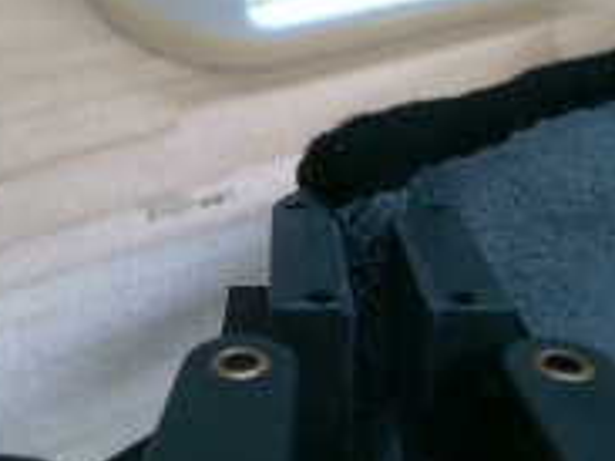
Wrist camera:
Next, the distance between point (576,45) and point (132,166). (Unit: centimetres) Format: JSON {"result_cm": 15.5}
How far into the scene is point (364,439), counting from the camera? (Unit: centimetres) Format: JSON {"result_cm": 9.3}
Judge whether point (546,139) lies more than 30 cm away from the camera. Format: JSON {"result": false}
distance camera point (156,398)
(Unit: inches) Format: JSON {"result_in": 4.8}
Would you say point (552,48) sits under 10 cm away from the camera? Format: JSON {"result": false}
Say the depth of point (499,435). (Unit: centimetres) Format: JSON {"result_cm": 7.4}
